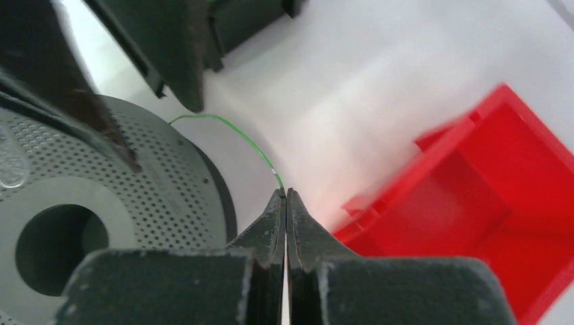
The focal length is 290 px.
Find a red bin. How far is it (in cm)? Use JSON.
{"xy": [477, 202], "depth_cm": 26.3}
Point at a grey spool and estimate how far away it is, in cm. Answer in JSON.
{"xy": [162, 208], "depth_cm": 18.4}
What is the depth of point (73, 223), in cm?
20.1
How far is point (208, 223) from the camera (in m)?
0.184
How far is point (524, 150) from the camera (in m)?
0.214
